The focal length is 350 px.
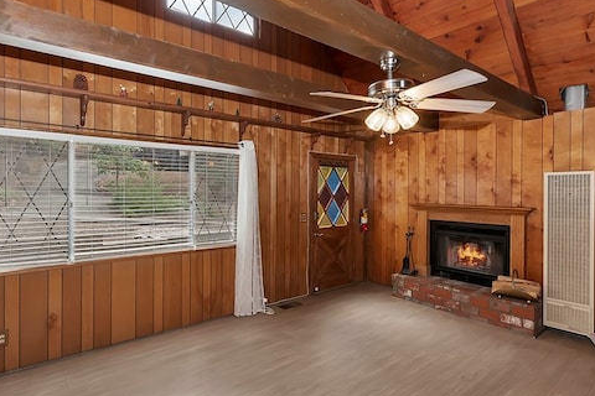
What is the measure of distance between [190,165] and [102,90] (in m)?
1.13

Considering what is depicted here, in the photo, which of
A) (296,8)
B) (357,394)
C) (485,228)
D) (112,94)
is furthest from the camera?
(485,228)

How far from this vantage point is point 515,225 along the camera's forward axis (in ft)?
14.2

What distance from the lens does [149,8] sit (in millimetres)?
3562

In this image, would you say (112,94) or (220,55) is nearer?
(112,94)

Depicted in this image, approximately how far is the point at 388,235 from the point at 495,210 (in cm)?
169

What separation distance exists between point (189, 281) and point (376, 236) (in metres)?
3.22

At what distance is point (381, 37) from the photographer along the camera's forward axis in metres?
2.22

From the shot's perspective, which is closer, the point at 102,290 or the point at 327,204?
the point at 102,290

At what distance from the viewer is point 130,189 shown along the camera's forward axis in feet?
11.6

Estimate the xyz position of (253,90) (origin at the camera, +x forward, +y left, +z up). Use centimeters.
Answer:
(324, 42, 102)

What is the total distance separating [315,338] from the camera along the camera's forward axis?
368 cm

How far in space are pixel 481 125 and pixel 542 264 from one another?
186 centimetres

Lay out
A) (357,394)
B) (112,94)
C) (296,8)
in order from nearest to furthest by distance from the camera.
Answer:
(296,8) < (357,394) < (112,94)

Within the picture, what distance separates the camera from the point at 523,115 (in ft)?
13.1

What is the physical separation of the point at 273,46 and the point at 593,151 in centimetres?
391

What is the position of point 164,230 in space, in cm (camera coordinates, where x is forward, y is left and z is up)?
(381, 147, -36)

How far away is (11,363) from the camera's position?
9.66 feet

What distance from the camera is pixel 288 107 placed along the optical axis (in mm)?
4746

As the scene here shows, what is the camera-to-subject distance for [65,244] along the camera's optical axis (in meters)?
3.20

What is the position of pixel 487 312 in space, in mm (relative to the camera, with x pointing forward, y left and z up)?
(4089, -2193, -1320)

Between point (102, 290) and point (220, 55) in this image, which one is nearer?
point (102, 290)

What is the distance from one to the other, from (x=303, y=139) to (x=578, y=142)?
320 centimetres
